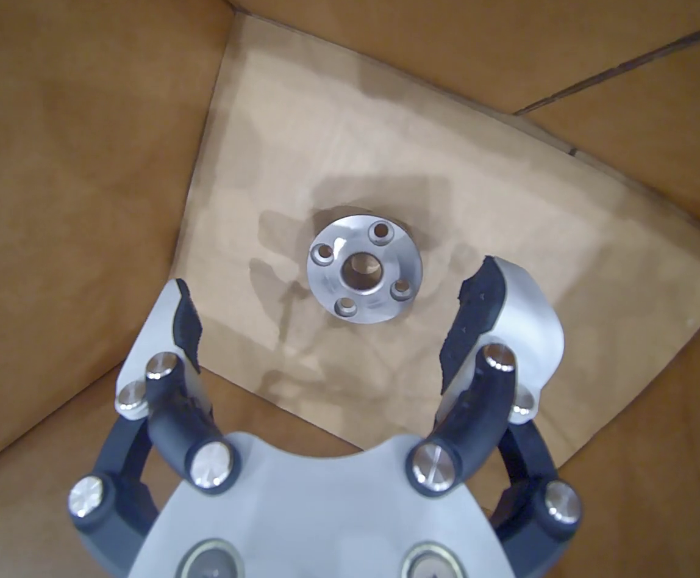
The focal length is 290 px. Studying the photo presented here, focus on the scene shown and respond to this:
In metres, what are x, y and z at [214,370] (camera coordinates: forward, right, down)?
(0.210, -0.101, 0.060)

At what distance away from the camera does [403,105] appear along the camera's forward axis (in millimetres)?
132

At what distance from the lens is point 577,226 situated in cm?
13.8

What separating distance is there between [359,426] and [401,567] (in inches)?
6.45

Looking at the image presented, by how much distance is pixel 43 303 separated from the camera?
0.353ft

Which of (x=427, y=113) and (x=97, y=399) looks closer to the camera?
(x=427, y=113)

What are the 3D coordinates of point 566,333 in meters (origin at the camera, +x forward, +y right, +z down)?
(0.159, 0.116, 0.024)

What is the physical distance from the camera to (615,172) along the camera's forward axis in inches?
4.93

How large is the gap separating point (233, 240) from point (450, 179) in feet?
0.42

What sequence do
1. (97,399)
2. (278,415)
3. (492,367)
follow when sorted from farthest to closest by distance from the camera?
(278,415)
(97,399)
(492,367)

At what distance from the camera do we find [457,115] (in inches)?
5.09

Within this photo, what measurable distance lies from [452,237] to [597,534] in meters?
0.18

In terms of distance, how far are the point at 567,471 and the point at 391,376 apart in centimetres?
13.1

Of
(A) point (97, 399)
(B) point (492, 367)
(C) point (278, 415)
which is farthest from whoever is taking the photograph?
(C) point (278, 415)

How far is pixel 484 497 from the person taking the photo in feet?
0.69

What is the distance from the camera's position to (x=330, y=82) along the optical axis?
0.436ft

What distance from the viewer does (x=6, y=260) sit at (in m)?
0.09

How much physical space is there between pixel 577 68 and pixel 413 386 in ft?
0.55

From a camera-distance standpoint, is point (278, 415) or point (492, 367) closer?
point (492, 367)

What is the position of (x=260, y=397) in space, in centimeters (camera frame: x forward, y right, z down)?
(21.2, -6.7, 7.8)

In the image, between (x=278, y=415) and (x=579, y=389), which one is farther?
(x=278, y=415)

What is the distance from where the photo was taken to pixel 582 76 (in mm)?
70

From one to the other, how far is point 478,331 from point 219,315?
0.551ft
